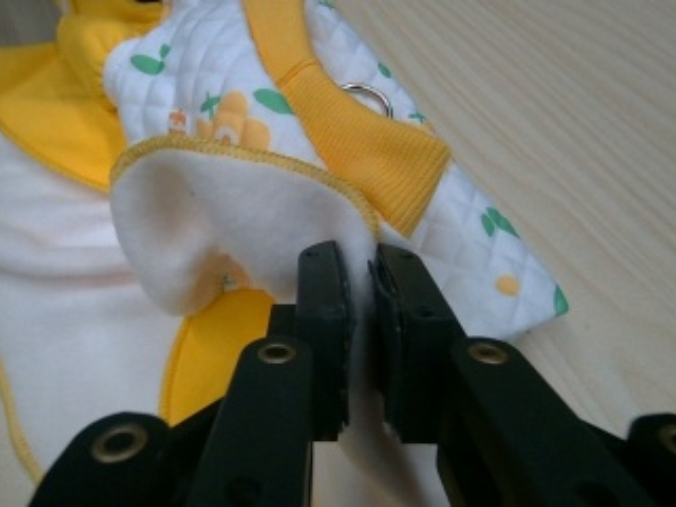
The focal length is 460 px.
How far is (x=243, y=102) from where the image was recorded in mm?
107

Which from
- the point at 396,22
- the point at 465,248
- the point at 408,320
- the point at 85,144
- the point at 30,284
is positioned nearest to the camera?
the point at 408,320

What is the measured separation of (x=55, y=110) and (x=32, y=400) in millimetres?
121

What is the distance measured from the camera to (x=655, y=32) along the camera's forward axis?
0.234 m

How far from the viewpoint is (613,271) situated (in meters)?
0.171

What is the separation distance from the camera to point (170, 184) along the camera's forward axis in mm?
96

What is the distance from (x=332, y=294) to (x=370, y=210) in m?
0.026

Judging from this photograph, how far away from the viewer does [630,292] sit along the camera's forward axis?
0.551ft

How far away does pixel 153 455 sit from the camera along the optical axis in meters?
0.051

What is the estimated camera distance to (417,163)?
10.1cm

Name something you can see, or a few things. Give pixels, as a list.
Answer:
- small metal ring [366, 98]

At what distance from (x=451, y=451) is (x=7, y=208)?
181 millimetres

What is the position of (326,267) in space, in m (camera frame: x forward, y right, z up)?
(0.088, -0.002, -0.003)

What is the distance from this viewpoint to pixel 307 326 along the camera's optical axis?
0.242 ft

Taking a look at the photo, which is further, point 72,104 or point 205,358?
point 72,104

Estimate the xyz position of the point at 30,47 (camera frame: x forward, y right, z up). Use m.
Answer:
(0.207, -0.144, 0.097)

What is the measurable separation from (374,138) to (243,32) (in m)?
0.054

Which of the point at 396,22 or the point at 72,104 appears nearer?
the point at 72,104
